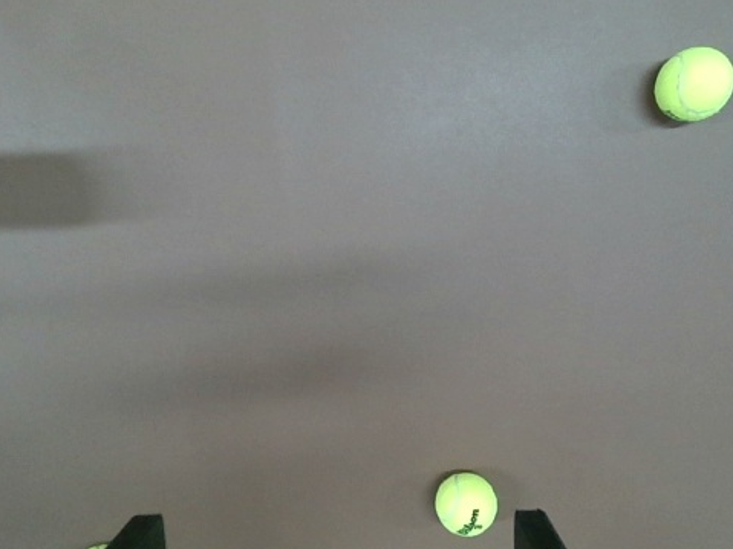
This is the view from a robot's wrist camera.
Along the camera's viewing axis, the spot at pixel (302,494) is 698 millimeters out.
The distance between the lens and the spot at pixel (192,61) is 615 millimeters.
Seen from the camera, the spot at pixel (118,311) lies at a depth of 671 millimeters.
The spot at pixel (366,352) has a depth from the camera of 661 millimeters.
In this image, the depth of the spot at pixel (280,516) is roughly 705 millimeters.
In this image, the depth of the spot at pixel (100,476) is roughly 712 millimeters.
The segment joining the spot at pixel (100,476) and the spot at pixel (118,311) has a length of 213 millimeters.
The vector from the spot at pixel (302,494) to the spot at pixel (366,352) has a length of 196 millimeters.
